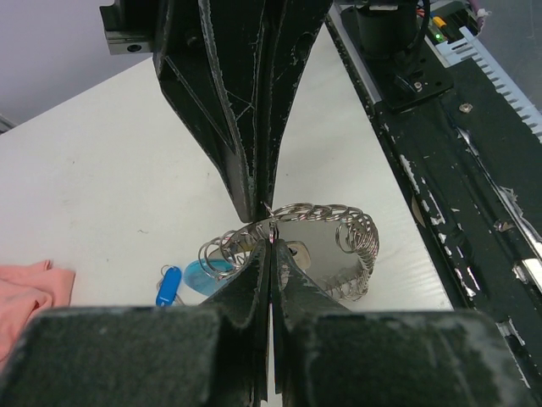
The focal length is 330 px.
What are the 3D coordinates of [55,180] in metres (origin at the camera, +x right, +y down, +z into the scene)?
(-0.364, -0.037, 0.539)

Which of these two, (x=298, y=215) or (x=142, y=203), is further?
(x=142, y=203)

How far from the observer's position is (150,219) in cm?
42.4

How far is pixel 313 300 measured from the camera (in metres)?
0.081

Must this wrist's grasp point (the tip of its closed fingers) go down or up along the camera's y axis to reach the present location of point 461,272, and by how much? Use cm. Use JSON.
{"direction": "down", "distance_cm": 3.8}

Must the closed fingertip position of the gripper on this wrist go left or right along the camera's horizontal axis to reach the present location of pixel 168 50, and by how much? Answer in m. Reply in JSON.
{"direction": "left", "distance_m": 0.040}

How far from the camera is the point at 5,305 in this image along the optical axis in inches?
14.56

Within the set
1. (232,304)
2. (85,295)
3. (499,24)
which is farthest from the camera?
(85,295)

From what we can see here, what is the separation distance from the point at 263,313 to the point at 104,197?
470 mm

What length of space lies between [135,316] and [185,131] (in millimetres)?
471

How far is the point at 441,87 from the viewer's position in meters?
0.344

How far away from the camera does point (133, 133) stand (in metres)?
0.518

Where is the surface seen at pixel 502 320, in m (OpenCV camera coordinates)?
(0.170, 0.088, 0.246)

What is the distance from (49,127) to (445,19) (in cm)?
68.2

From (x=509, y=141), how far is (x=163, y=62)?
0.306 m

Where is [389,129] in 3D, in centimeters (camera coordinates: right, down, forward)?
(12.1, -7.9, 35.3)

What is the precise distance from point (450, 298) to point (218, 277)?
19.6 centimetres

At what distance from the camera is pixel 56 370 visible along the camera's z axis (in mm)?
30

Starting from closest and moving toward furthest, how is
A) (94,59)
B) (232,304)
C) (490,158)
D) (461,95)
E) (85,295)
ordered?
(232,304), (490,158), (461,95), (85,295), (94,59)

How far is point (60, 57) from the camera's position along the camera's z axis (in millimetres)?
635

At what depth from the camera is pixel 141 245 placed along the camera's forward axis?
1.343 ft

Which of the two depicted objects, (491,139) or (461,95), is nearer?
(491,139)

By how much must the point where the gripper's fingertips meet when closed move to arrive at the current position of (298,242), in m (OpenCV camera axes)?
(0.014, 0.001, 0.018)

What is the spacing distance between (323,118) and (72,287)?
38.1 centimetres

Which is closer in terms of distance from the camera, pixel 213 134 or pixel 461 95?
pixel 213 134

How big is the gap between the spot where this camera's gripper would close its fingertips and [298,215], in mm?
20

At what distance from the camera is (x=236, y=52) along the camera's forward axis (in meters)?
0.103
